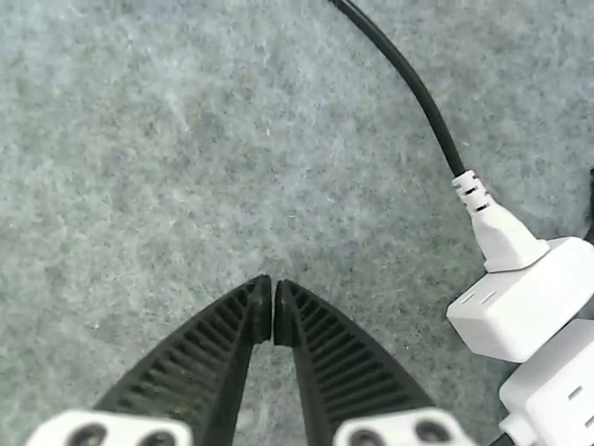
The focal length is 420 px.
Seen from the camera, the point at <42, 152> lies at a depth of 14.1 cm.
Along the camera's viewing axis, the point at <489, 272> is 16.4 cm out.
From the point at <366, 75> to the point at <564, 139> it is 9.2 cm.
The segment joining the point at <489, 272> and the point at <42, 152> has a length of 16.8 cm.
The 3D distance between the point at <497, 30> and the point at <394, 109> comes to 6.1 cm.
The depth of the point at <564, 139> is 18.2 cm.
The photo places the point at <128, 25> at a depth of 15.0 cm.
